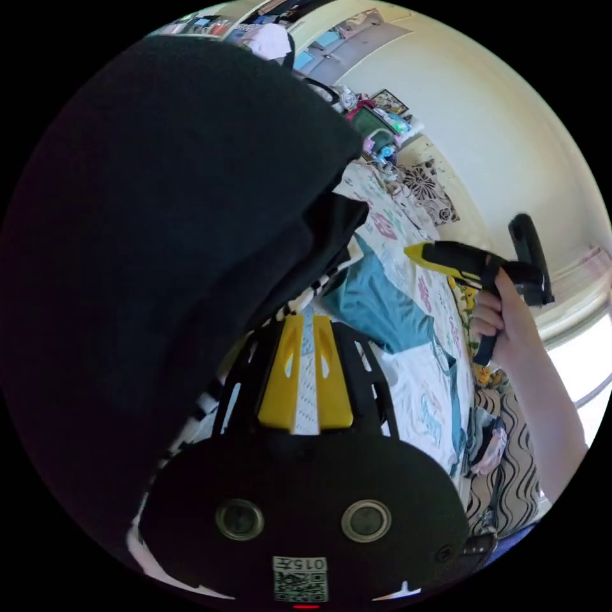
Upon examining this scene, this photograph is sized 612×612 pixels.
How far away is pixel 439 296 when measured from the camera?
774mm

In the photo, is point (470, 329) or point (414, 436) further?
point (470, 329)

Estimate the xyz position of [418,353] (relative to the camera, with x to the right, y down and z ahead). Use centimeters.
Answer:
(26.8, 10.4, 39.0)

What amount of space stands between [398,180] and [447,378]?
1.50 m

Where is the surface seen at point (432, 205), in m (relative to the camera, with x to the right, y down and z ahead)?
(1.103, -0.956, 1.220)

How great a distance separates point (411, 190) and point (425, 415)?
1.71 m

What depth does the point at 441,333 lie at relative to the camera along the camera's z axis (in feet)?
1.94

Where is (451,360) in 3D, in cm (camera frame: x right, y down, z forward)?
(53.3, 18.5, 53.9)

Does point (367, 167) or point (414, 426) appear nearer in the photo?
point (414, 426)

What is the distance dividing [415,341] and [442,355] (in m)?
0.25

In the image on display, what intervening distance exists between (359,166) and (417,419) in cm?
129.4

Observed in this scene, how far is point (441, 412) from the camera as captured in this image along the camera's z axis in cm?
39.0

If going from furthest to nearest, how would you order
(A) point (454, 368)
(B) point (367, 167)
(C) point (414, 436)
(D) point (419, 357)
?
(B) point (367, 167) > (A) point (454, 368) > (D) point (419, 357) > (C) point (414, 436)

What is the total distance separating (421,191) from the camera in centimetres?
119.5

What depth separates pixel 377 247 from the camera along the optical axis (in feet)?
1.48

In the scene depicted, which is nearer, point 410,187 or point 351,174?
point 351,174

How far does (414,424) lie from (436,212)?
1743 mm

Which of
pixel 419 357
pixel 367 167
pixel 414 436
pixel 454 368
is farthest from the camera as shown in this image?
pixel 367 167

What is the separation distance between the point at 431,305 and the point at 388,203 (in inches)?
26.91

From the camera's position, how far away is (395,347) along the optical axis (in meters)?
0.31

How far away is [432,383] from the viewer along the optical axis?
397mm

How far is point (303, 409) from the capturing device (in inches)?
7.20

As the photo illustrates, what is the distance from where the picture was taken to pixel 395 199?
1046mm
